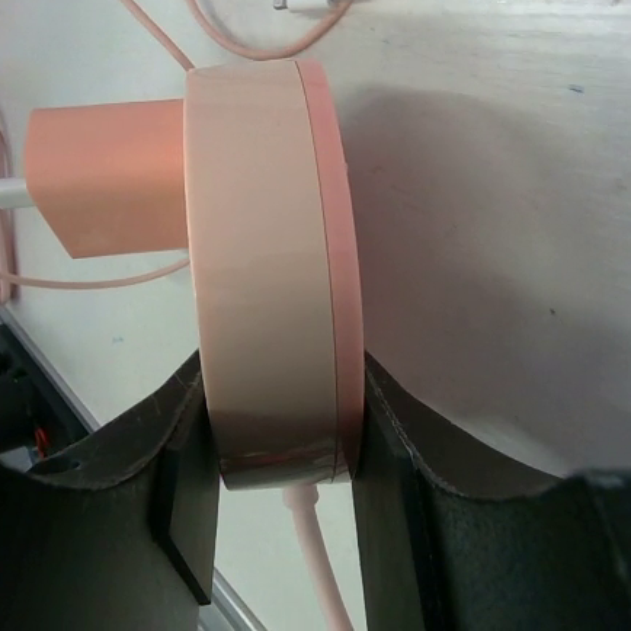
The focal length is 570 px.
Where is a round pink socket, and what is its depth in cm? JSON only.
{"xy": [260, 253], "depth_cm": 9.4}
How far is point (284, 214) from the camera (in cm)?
9.5
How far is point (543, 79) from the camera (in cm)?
12.3
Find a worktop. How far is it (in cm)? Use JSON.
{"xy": [573, 151], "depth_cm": 12.1}
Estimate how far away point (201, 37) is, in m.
0.21
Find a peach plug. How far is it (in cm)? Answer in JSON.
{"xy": [108, 181], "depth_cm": 13.2}
